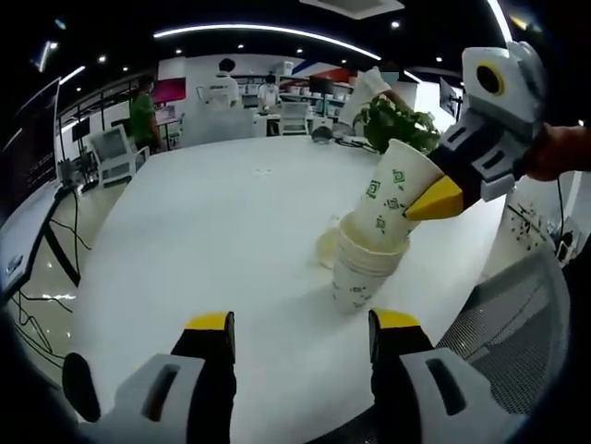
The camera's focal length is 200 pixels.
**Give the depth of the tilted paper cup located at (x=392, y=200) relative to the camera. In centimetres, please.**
14.1

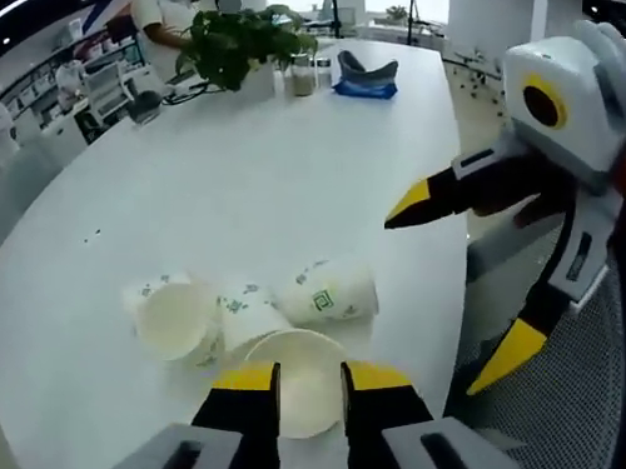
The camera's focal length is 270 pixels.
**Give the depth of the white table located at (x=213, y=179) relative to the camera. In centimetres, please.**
44.5

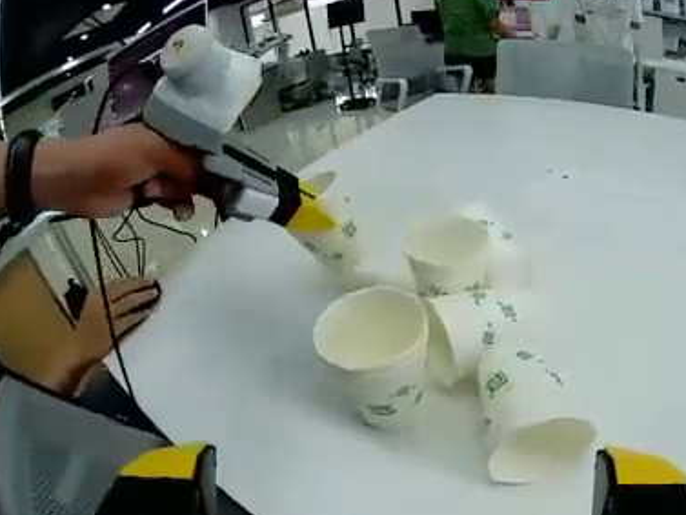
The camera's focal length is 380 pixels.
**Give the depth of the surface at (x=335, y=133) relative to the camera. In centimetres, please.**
328.4

